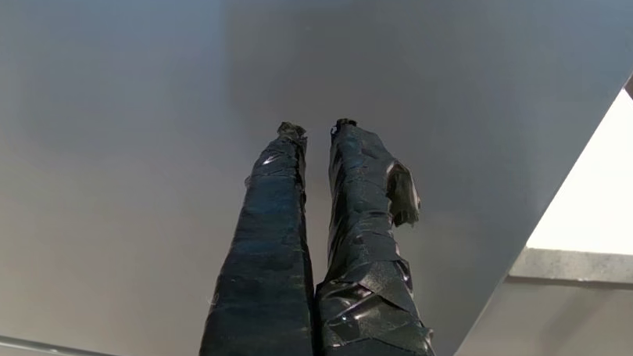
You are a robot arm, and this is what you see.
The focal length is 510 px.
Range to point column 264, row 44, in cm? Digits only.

17.0

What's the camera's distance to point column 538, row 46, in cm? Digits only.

17.0

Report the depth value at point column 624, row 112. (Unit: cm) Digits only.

54.7

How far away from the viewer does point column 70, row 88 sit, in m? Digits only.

0.184

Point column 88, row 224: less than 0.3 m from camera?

yes

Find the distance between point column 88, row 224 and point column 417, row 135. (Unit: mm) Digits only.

161

